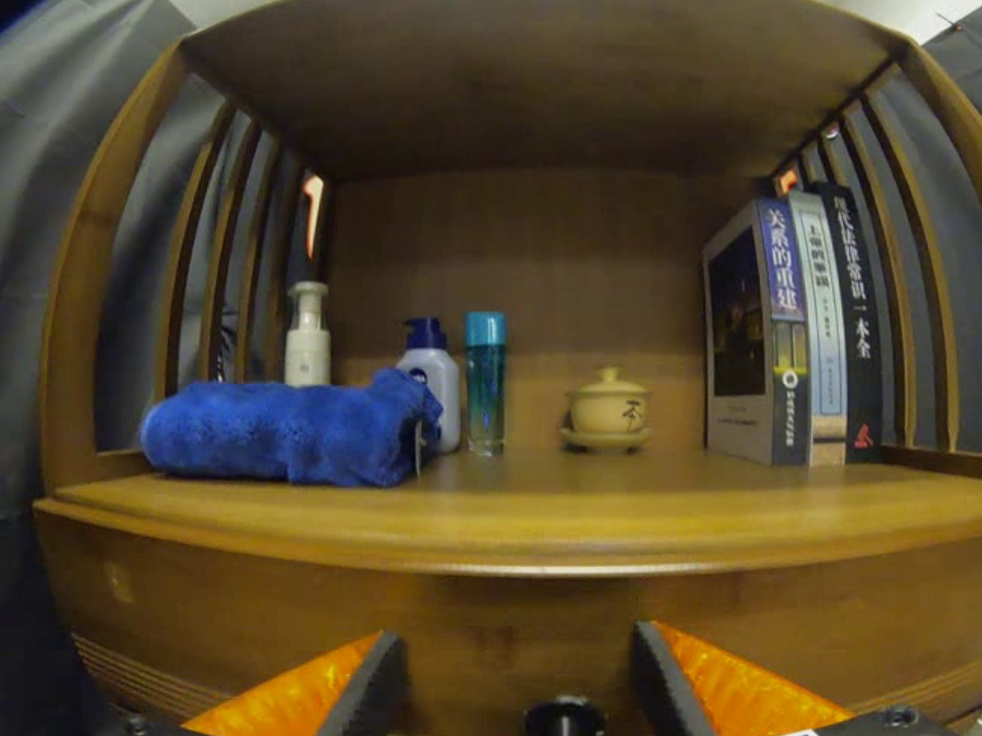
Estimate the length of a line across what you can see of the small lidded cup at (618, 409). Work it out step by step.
Physical span ≈ 7.2 cm
Edge pixels: (571, 408), (648, 410)
Span in pixels = √((648 - 571)² + (410 - 408)²) = 77 px
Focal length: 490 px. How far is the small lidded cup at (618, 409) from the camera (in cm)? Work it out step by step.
Depth = focal length · physical span / span in pixels = 490 · 7.2 / 77 = 45.8 cm
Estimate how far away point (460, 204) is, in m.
0.526
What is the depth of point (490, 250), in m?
0.529
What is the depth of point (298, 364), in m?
0.443
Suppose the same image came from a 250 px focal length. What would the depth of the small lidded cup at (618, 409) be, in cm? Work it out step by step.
Depth = focal length · physical span / span in pixels = 250 · 7.2 / 77 = 23.4 cm
